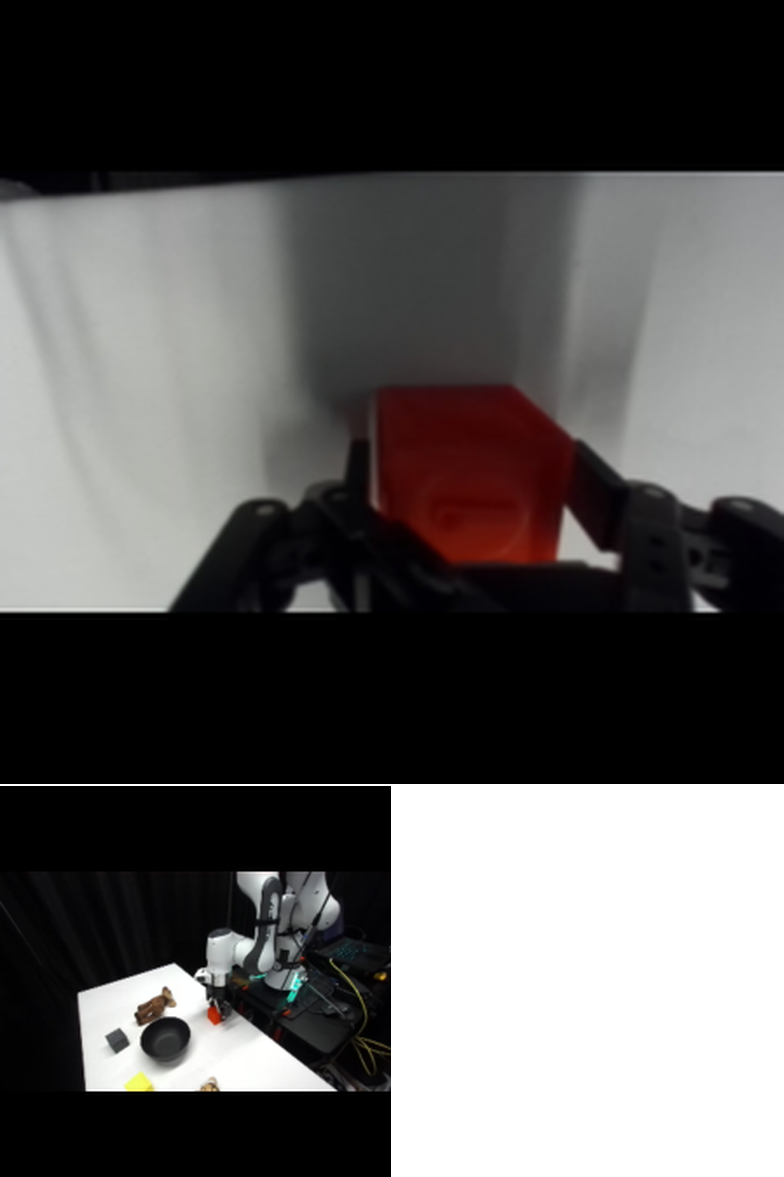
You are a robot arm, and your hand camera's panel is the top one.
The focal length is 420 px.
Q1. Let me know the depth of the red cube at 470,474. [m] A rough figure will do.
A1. About 0.12 metres

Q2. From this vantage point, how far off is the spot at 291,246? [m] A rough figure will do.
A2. About 0.15 metres

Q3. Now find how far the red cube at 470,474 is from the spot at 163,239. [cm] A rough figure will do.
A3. About 13 centimetres

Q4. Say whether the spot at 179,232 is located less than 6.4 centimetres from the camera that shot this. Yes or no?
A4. No

